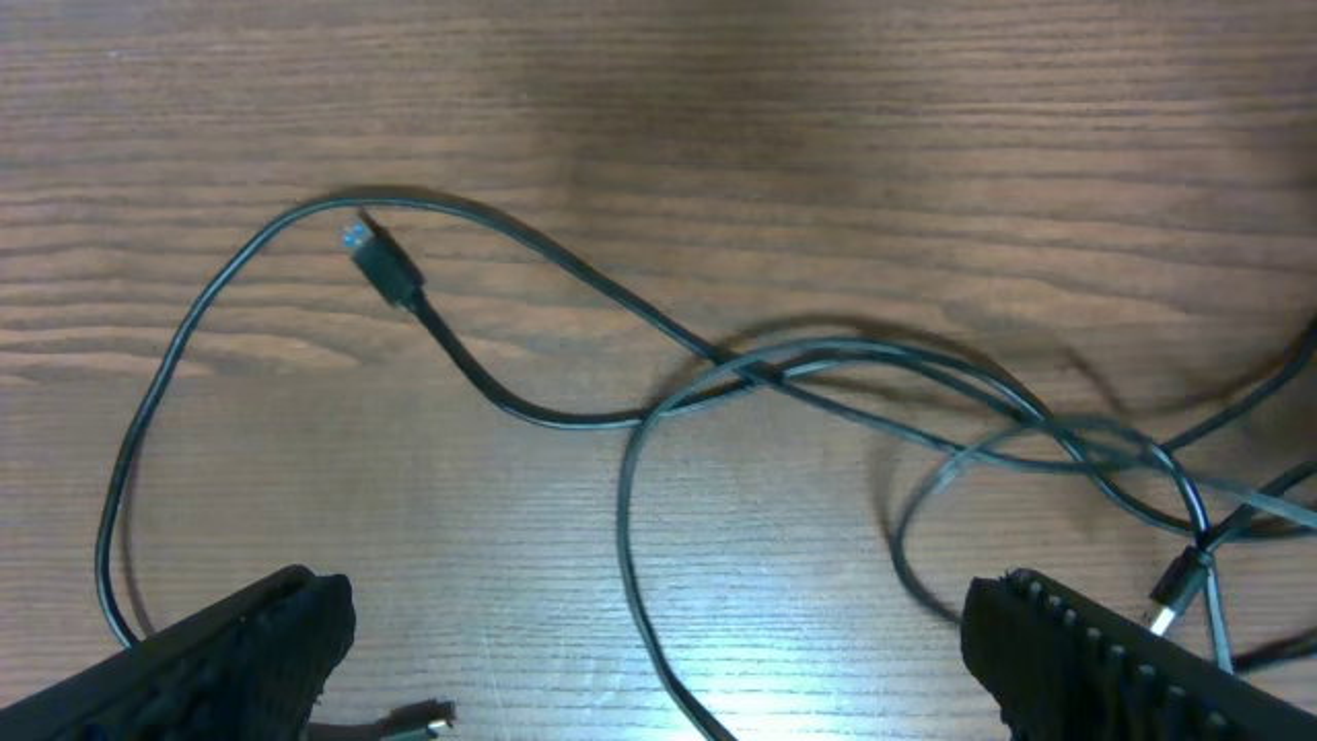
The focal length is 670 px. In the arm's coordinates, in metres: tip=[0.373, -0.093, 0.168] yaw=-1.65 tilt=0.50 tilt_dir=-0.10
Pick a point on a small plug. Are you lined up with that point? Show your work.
Small plug: at (1182, 583)
Going straight down, the gripper lands at: (657, 473)
Gap right in the image: about 0.212 m
Gap up in the image: about -0.043 m
Image right, in the arm's axes = (cos(yaw), sin(yaw)) = (cos(-1.65), sin(-1.65)) = (-0.079, -0.997)
Image up, in the arm's axes = (-sin(yaw), cos(yaw)) = (0.997, -0.079)
Move = gap right * image right + gap up * image up = 0.212 * (-0.079, -0.997) + (-0.043) * (0.997, -0.079) = (-0.060, -0.208) m
Target = tip + move = (0.373, -0.093) + (-0.060, -0.208) = (0.313, -0.301) m
Length of the move = sqrt((-0.060)^2 + (-0.208)^2) = 0.216 m
Lined up (within 0.02 m)? 0.216 >= 0.02, so no
